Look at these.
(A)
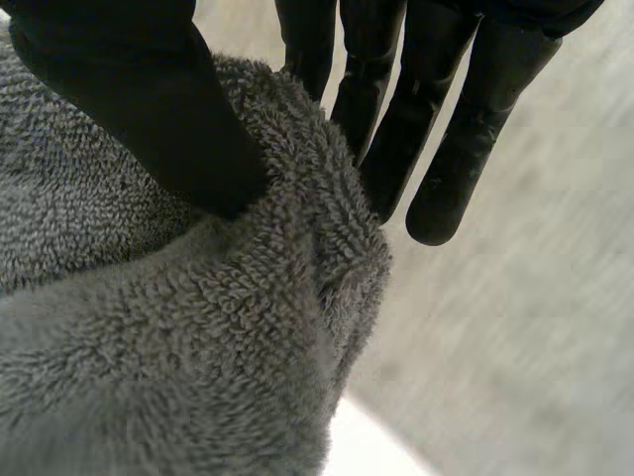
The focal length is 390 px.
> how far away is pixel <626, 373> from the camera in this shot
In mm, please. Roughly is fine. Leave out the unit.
460
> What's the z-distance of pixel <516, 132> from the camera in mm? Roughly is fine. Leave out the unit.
526
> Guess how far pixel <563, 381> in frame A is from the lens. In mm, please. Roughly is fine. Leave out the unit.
482
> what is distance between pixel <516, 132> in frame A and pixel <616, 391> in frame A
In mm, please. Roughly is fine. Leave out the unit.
343
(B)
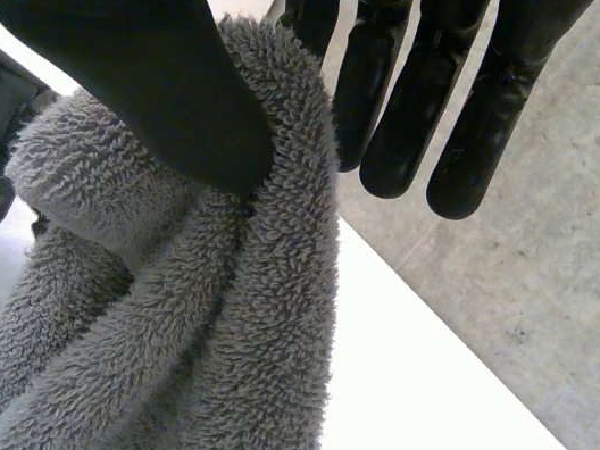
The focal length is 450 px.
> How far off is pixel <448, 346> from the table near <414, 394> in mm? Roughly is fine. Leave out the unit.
150
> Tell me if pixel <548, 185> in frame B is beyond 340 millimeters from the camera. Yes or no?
yes
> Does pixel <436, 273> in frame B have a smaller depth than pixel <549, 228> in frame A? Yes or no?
no
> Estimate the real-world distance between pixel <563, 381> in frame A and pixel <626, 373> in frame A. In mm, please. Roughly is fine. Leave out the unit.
67
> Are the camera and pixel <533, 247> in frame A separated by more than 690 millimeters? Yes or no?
no
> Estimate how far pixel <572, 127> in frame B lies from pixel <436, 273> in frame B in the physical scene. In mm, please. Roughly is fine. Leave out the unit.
295
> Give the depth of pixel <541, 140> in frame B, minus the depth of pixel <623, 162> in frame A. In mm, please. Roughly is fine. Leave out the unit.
147
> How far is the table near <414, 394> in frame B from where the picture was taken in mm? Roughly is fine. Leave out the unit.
553
